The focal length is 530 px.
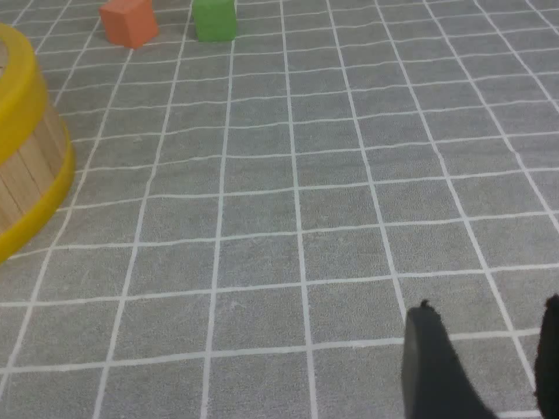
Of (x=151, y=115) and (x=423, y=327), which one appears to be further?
(x=151, y=115)

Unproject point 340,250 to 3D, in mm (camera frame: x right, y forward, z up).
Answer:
(35, 305, -24)

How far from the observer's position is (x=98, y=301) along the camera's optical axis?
290mm

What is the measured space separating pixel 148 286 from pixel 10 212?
0.318 feet

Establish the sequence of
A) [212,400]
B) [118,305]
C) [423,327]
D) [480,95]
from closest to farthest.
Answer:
[423,327] → [212,400] → [118,305] → [480,95]

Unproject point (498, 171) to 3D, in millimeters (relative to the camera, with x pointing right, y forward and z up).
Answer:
(142, 345, 24)

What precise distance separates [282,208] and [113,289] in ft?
0.371

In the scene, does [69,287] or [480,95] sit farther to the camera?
[480,95]

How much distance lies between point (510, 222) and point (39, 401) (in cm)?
26.9

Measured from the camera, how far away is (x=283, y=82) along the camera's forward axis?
0.453 meters

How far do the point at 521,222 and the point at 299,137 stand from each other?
162 mm

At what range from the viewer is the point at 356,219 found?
1.058ft

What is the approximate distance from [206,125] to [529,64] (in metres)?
0.271

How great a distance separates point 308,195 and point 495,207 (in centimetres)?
11.4

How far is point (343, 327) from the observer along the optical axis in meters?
0.266

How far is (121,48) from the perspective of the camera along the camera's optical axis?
525 millimetres

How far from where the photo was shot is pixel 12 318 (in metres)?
0.284

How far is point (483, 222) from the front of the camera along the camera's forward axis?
313mm

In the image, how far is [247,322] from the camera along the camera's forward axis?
27.2cm

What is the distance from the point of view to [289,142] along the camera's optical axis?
0.388 metres

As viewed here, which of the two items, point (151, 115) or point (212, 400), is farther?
point (151, 115)

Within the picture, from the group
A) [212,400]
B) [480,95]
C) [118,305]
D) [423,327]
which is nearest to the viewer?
[423,327]

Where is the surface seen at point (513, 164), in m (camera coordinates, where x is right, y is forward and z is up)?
(0.153, 0.349, 0.029)
